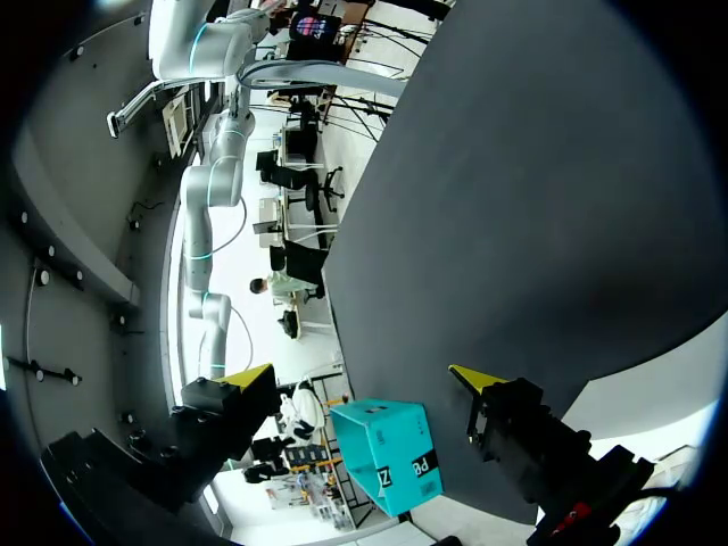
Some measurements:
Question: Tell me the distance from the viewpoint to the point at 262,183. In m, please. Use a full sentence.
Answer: The z-distance from the camera to the point at 262,183 is 4.062 m.

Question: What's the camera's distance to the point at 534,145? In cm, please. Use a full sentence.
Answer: The point at 534,145 appears at a camera distance of 22.1 cm.

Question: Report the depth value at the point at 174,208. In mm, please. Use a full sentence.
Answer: From the lens, the point at 174,208 is about 2830 mm away.

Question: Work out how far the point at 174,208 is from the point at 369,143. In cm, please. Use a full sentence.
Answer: A straight line from the point at 174,208 to the point at 369,143 would be 310.6 cm long.

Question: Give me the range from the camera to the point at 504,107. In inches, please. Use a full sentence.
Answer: The point at 504,107 has a depth from the camera of 9.6 in.

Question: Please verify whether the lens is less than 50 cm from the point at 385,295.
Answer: no

